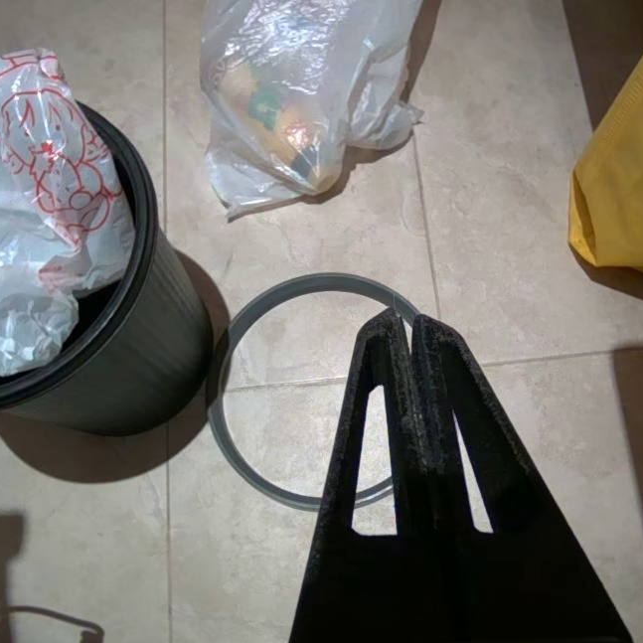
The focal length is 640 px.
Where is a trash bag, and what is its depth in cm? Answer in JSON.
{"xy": [304, 71], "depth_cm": 69.8}
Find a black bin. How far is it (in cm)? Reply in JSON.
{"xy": [123, 379], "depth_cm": 52.3}
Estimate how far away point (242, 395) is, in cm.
68.2
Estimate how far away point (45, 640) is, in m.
0.623
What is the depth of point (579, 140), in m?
0.744
